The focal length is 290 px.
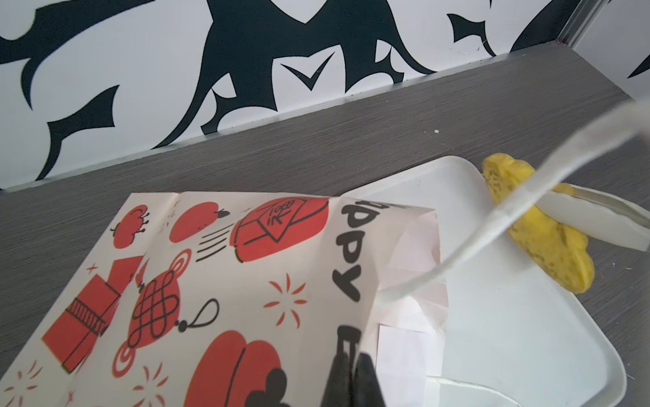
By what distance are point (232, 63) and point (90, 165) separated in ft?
0.821

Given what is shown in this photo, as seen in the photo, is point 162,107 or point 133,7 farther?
point 162,107

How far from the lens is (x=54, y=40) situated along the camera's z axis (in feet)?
1.071

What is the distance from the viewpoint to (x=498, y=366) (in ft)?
0.905

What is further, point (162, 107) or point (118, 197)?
point (162, 107)

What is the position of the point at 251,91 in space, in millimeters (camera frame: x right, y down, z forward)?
(-108, -157, 445)

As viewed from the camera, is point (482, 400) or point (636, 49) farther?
point (636, 49)

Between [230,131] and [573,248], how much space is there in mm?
463

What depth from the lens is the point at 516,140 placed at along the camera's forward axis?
43.2 centimetres

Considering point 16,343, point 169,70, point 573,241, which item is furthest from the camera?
point 169,70

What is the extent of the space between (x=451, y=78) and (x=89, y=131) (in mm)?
564

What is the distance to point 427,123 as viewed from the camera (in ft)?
1.481

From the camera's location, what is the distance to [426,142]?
0.431 m

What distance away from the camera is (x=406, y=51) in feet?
1.598

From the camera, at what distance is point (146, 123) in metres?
0.427

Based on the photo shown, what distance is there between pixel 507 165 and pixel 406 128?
18.0 cm

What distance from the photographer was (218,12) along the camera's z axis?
0.357 metres

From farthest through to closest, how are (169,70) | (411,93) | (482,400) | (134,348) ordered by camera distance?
(411,93) > (169,70) > (482,400) > (134,348)

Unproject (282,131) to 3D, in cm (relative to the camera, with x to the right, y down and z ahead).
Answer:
(-6.2, -10.2, 44.3)

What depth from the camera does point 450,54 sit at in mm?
524

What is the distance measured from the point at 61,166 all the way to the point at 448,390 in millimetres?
555

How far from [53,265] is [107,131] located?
0.172m

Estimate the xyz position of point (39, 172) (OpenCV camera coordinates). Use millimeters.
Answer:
(-386, -39, 426)
